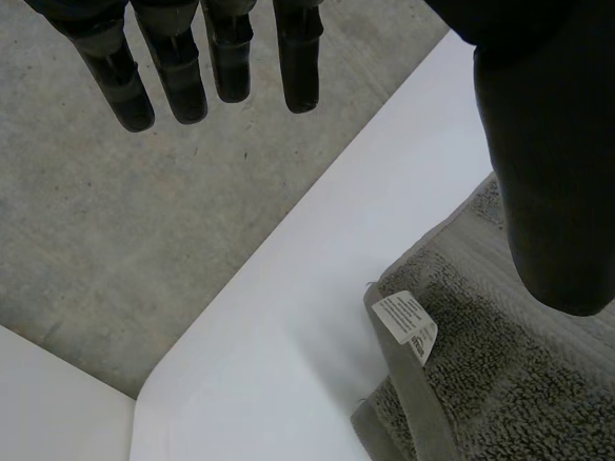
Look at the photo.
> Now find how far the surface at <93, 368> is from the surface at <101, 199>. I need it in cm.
23.2 centimetres
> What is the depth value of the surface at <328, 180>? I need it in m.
0.574 metres
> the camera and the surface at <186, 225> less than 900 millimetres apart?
yes
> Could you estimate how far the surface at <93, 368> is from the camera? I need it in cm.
55.6 centimetres
